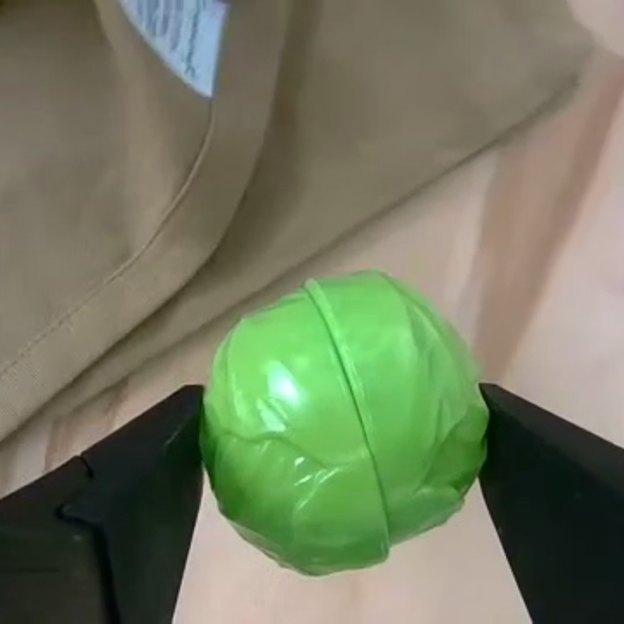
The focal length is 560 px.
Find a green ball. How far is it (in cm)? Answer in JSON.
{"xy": [347, 413], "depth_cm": 8.6}
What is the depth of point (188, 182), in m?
0.127
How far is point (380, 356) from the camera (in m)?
0.088
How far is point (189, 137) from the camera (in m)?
0.123
